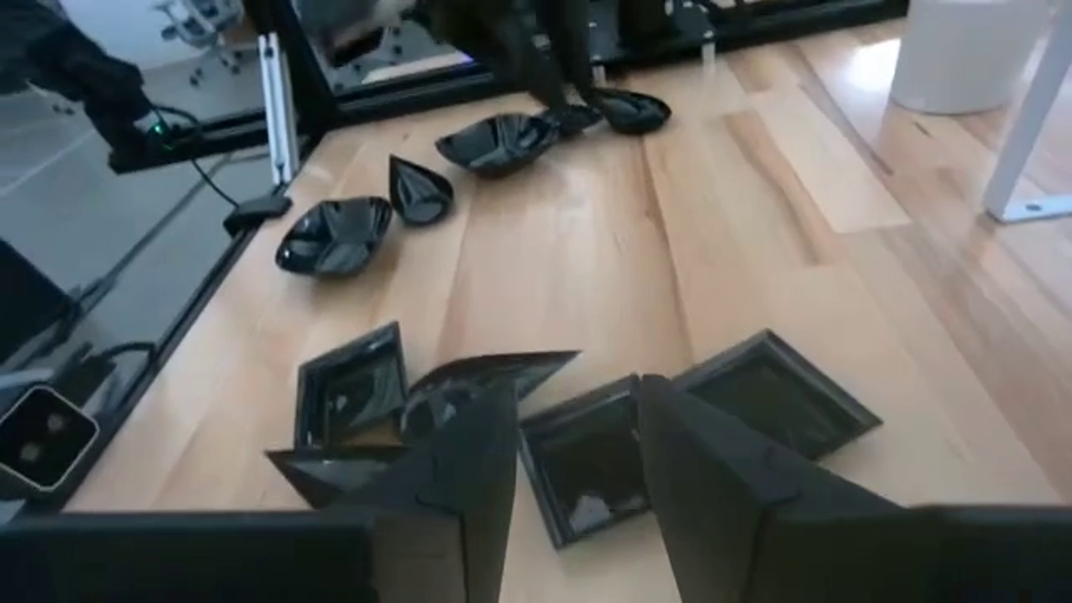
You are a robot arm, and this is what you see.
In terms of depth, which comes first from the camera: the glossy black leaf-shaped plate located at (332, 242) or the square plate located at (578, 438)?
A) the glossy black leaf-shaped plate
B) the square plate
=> B) the square plate
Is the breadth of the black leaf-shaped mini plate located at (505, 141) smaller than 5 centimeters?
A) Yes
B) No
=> B) No
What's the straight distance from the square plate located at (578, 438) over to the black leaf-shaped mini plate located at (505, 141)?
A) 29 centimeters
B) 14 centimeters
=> A) 29 centimeters
